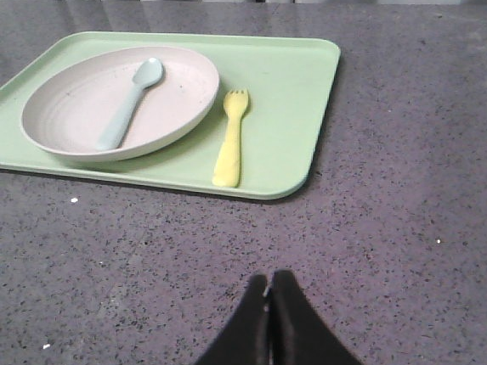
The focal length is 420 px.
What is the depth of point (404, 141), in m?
0.381
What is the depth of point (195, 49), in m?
0.536
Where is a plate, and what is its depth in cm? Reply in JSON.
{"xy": [70, 109], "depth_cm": 45.2}
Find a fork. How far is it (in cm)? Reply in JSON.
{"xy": [236, 98], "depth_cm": 43.7}
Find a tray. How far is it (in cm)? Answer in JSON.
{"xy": [285, 73], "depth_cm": 47.8}
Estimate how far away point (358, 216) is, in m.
0.323
